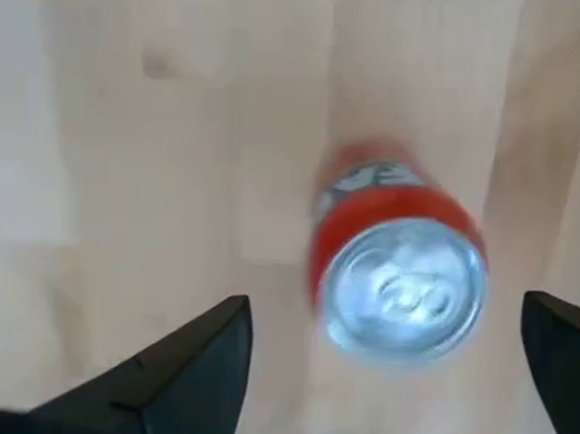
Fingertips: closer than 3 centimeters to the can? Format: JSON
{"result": false}

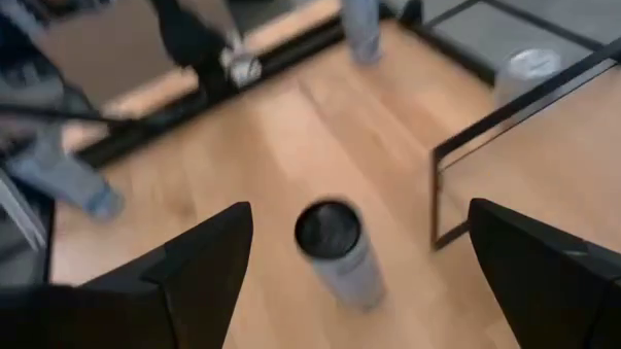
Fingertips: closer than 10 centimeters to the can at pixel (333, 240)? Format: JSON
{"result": false}

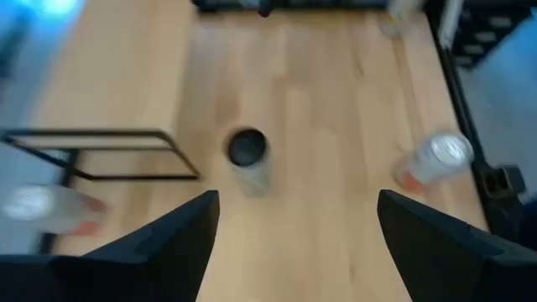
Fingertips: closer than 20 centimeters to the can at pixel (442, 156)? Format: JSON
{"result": false}

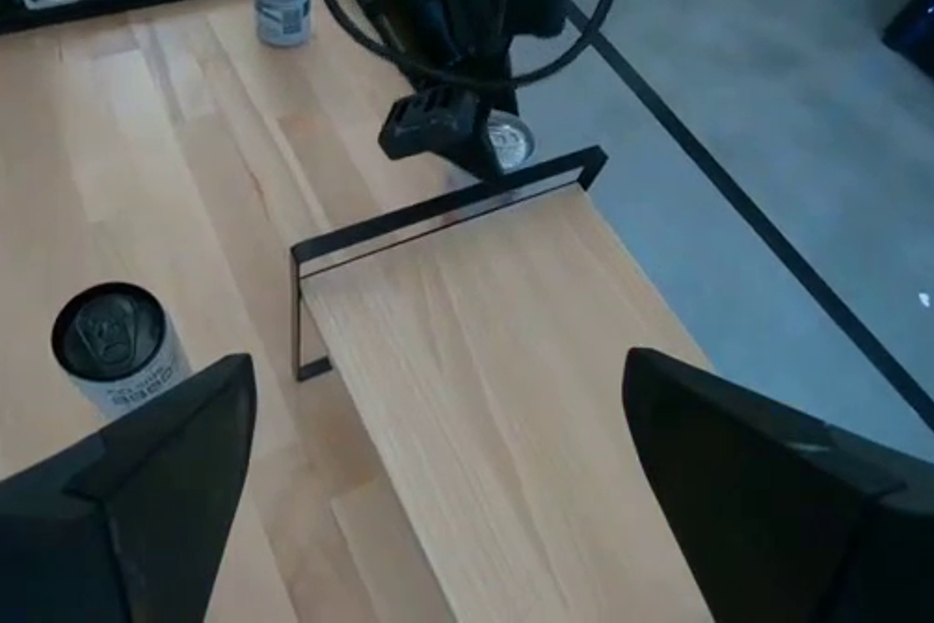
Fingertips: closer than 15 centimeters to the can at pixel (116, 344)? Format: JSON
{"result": false}

